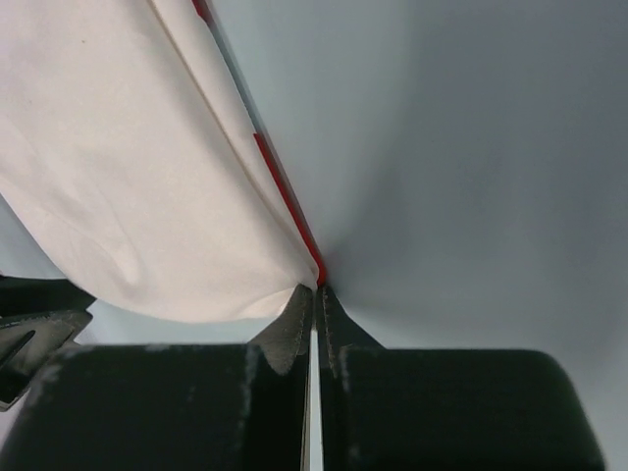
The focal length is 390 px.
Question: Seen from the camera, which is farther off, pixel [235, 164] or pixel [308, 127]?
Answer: pixel [235, 164]

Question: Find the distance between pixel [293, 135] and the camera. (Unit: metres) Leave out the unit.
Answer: 0.114

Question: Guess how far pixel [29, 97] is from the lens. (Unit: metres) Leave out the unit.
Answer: 0.183

